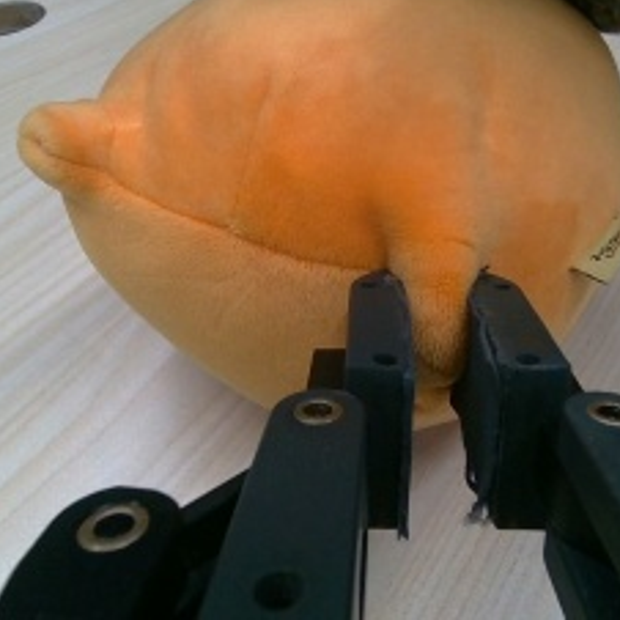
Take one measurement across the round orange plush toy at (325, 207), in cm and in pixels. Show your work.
Physical size ~ 11.5 cm
Opposite edges: (152, 326), (589, 27)
Size in the image = sqrt((589 - 152)**2 + (326 - 27)**2) = 529 px
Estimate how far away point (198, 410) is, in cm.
17.0
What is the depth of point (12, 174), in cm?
24.5
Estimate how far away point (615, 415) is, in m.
0.07
